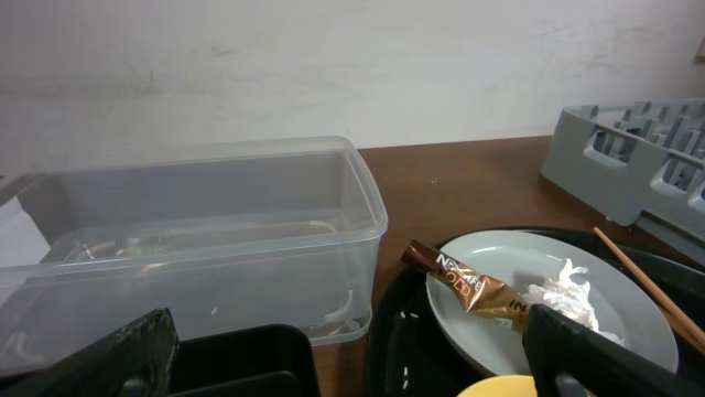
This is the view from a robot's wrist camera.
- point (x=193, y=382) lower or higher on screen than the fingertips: Lower.
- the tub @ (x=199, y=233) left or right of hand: Left.
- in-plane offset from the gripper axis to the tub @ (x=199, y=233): Left: 18 cm, down: 14 cm.
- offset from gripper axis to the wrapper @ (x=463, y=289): Right: 9 cm, down: 12 cm.
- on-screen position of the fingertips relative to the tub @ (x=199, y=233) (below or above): Below.
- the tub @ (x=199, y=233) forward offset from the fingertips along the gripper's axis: 28 cm.
